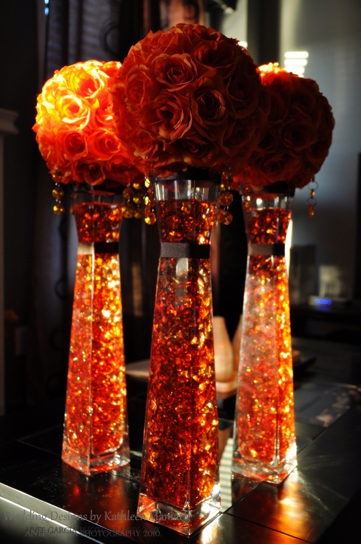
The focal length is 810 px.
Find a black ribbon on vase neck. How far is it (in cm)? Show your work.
Pixel: (185, 250)
Opposite edges: (160, 248), (209, 252)
Span in the image = √((209 - 160)² + (252 - 248)²) = 49 px
Real span ≈ 7.0 cm
Distance from the camera = focal length · real span / span in the image = 810 · 7.0 / 49 = 115.7 cm
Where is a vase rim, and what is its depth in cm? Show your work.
Pixel: (190, 175)
Opposite edges: (151, 177), (221, 174)
Span in the image = √((221 - 151)² + (177 - 174)²) = 70 px
Real span ≈ 9.7 cm
Distance from the camera = focal length · real span / span in the image = 810 · 9.7 / 70 = 112.2 cm
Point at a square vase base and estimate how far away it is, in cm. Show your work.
Pixel: (177, 514)
Opposite edges: (137, 511), (215, 516)
Span in the image = √((215 - 137)² + (516 - 511)²) = 78 px
Real span ≈ 11.2 cm
Distance from the camera = focal length · real span / span in the image = 810 · 11.2 / 78 = 116.3 cm
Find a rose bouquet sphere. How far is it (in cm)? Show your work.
Pixel: (188, 102)
Opposite edges: (111, 91), (263, 112)
Span in the image = √((263 - 111)² + (112 - 91)²) = 153 px
Real span ≈ 20.7 cm
Distance from the camera = focal length · real span / span in the image = 810 · 20.7 / 153 = 109.6 cm
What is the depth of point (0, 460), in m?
1.338
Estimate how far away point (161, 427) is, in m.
1.150
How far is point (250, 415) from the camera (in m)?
1.315
